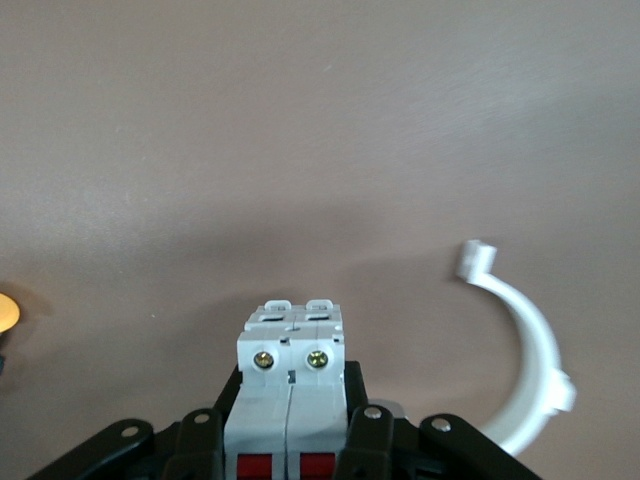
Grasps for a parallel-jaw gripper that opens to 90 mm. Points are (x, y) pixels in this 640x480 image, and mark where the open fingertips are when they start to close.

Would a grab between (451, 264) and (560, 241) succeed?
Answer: No

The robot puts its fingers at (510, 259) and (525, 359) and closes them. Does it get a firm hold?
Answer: No

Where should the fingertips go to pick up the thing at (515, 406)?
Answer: [[499, 339], [560, 327]]

